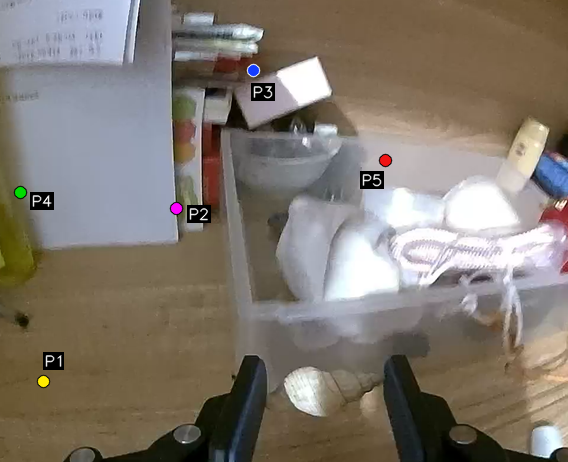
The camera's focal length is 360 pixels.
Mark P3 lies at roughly 0.322 m from the camera.
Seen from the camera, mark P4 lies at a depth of 0.214 m.
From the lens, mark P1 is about 0.160 m away.
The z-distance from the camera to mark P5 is 0.276 m.
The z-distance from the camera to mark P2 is 0.252 m.
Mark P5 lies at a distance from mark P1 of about 0.282 m.
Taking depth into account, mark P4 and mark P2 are 0.124 m apart.
